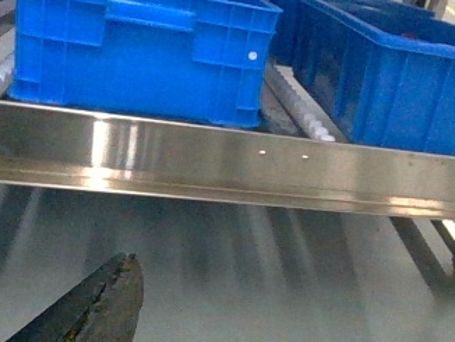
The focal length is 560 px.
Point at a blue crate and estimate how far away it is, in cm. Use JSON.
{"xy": [133, 35], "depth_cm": 63.7}
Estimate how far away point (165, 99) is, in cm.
68.5
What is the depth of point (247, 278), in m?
1.063
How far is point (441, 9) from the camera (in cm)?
143.6
